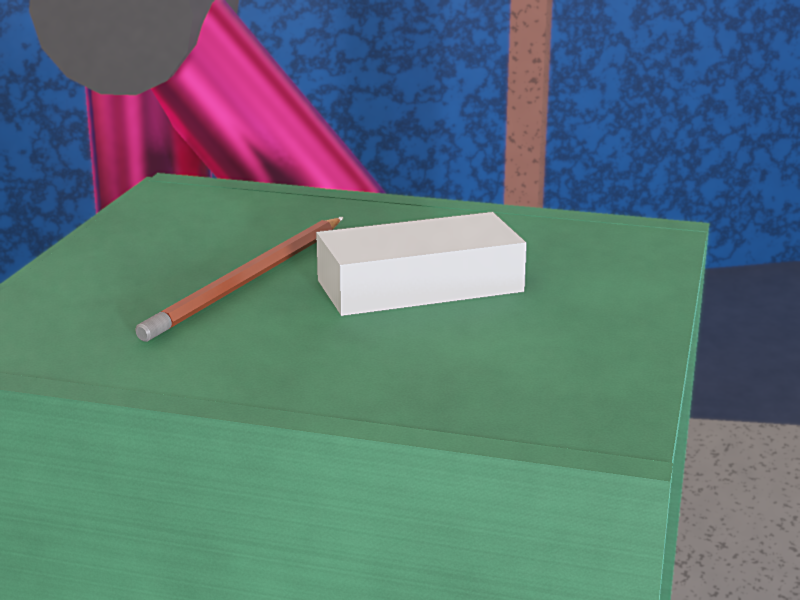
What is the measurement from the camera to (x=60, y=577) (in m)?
0.492

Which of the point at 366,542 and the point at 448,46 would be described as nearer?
the point at 366,542

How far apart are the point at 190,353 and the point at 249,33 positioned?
34.9 cm

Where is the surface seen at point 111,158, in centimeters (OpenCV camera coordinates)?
(-17.6, -8.7, 80.3)

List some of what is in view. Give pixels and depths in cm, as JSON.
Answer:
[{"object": "pencil", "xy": [231, 281], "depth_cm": 53.9}]

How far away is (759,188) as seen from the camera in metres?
4.287

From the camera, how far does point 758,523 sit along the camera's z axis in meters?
1.372

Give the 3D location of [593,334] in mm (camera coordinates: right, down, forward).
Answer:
(75, 13, 506)

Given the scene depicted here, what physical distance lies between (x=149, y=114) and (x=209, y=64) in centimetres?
5.2

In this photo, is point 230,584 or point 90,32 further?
point 90,32

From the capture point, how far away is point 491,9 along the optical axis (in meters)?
3.867

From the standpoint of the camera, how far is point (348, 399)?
0.459 m

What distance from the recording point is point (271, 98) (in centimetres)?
77.6

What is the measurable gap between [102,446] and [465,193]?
365.9cm

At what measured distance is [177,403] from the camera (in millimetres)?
455

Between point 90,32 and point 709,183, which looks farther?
point 709,183

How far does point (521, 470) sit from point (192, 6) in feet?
1.372

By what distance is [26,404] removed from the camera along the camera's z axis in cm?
46.4
